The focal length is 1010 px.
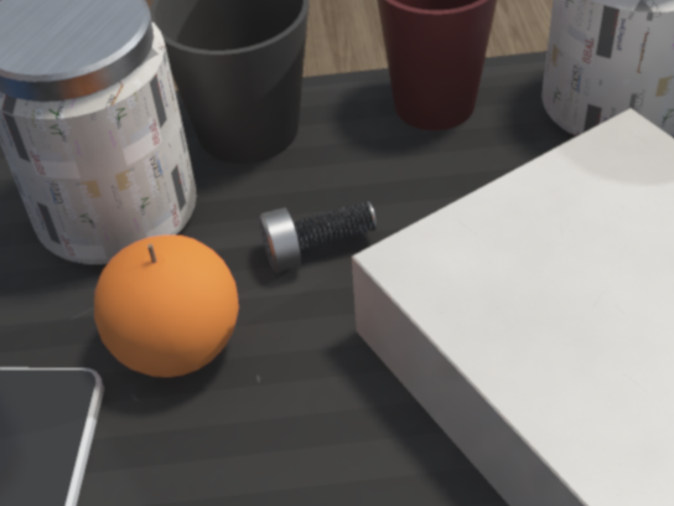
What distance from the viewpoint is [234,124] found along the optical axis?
53.9cm

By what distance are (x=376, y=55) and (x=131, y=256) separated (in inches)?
62.93

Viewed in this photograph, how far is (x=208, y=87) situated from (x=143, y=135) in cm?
6.2

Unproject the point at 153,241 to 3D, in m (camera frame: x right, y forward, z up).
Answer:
(-0.082, 0.450, 0.005)

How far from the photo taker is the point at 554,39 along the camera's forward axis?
1.770 feet

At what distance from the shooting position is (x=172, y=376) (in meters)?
0.47

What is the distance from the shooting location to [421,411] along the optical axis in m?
0.45

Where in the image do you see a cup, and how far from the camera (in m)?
(240, 83), 0.514 m

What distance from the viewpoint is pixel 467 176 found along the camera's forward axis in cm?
55.0

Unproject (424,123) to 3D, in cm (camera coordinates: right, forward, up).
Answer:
(5.0, 57.3, 7.4)

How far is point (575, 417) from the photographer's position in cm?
38.1

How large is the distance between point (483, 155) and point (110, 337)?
0.23 m

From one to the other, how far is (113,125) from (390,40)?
0.17 metres

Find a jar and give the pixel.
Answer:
(86, 114)

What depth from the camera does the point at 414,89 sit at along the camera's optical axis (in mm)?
555

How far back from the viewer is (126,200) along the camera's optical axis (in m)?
0.49
